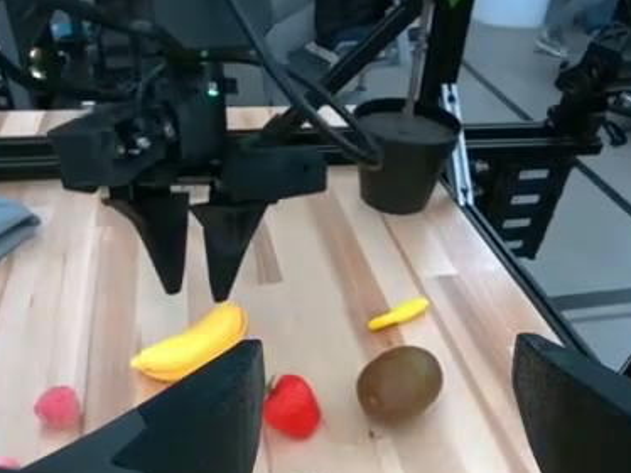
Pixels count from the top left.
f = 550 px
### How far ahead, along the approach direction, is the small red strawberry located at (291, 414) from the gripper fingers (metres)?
0.224 metres.

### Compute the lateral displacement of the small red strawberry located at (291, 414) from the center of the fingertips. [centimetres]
Left: 4.2 centimetres.

